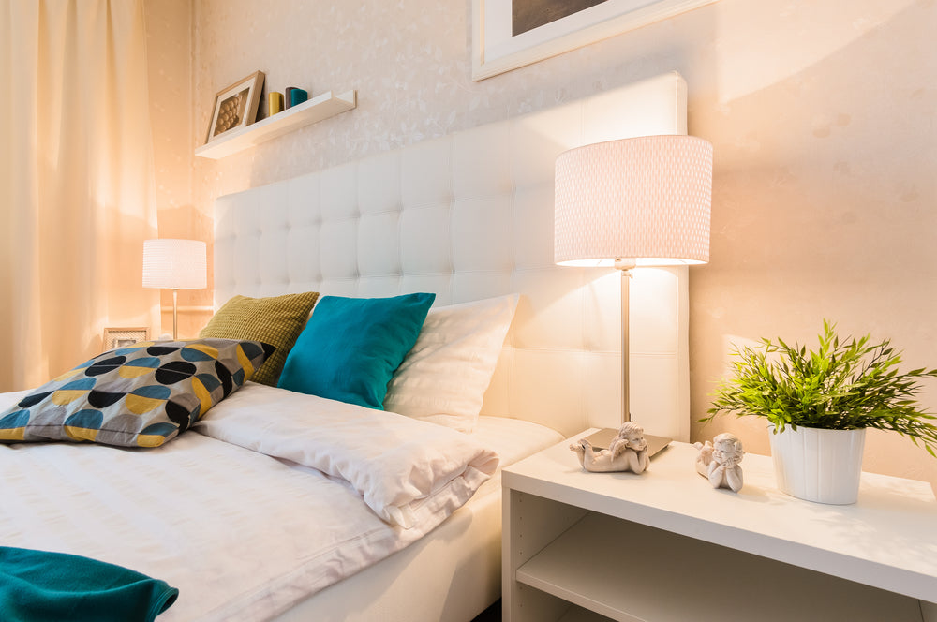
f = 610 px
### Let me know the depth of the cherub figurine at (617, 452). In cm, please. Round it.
About 105 cm.

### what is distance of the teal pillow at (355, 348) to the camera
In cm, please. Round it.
About 138 cm.

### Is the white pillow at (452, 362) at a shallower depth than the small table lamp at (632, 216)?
No.

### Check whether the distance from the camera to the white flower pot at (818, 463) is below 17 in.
No.

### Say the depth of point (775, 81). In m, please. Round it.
About 1.25 m.

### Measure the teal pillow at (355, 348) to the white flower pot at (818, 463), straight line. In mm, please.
About 921 mm.

